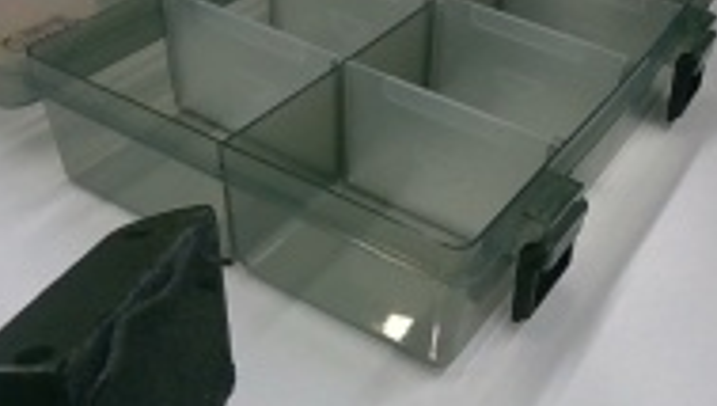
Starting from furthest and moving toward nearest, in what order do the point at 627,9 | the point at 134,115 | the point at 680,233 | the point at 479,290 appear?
the point at 627,9 > the point at 680,233 > the point at 134,115 > the point at 479,290

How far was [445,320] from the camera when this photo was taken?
0.18 m

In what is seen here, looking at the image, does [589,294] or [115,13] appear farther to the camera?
[115,13]

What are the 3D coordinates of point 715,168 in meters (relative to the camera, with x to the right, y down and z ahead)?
(0.118, -0.012, 0.262)

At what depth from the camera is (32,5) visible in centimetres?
32.0

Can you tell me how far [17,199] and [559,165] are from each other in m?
0.15

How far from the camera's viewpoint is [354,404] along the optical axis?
185 millimetres

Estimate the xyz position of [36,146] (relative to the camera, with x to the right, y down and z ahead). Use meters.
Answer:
(-0.094, -0.016, 0.258)

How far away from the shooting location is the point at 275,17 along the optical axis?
0.970ft

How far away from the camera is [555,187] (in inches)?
7.61

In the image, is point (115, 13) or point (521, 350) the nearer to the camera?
point (521, 350)

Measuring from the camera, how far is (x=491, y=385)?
7.48 inches

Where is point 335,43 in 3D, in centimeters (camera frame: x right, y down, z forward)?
(-0.6, -5.3, 28.6)

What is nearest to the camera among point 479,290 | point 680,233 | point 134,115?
point 479,290

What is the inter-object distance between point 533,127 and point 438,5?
0.05 m

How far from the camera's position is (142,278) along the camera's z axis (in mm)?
87

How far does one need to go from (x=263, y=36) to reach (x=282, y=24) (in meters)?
0.06

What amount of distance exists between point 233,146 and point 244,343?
47 mm

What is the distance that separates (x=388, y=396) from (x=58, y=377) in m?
0.12

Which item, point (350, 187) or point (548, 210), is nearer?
point (548, 210)

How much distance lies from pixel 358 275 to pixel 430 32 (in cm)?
10.0

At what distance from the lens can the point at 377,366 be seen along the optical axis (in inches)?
7.63

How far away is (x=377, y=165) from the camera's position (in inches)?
9.23
